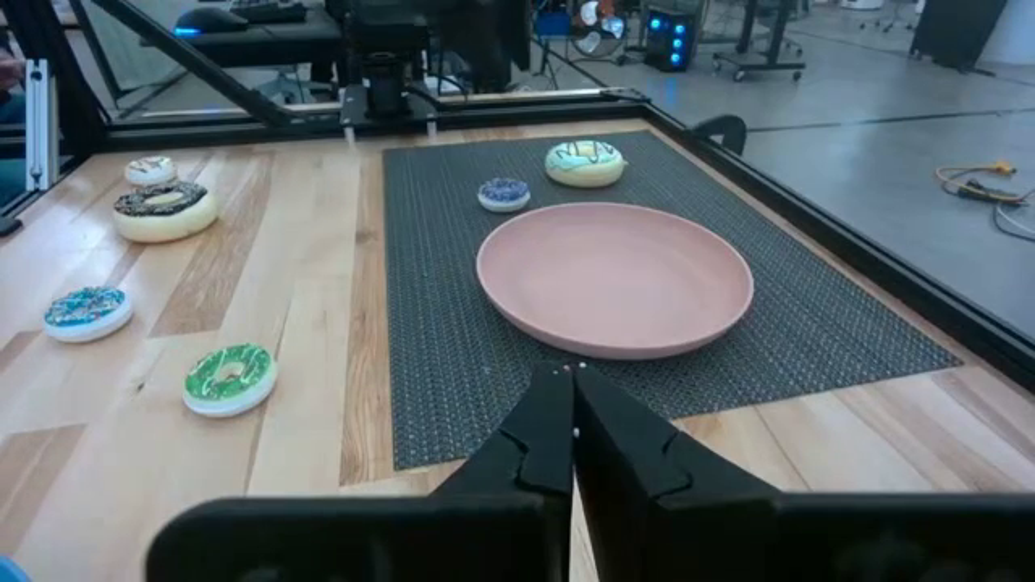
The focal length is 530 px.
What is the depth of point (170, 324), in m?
0.363
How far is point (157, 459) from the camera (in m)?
0.271
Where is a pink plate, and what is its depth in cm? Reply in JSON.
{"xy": [612, 277], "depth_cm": 40.5}
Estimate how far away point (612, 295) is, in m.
0.384
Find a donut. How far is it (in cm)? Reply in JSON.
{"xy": [167, 210], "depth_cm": 45.3}
